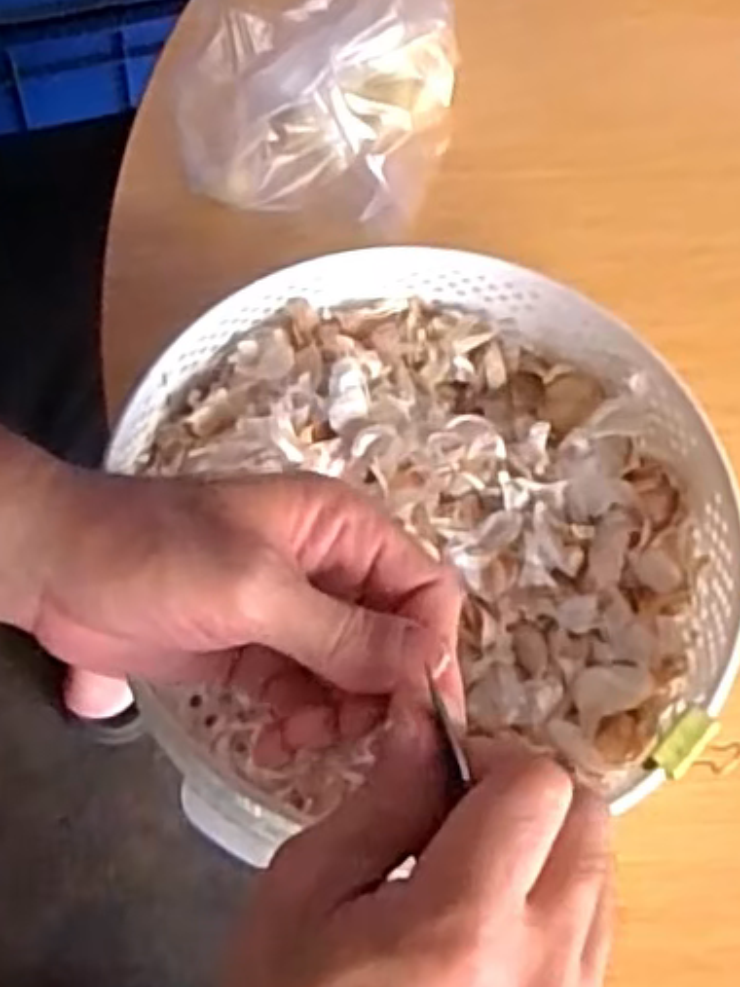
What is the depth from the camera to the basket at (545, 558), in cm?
44.2
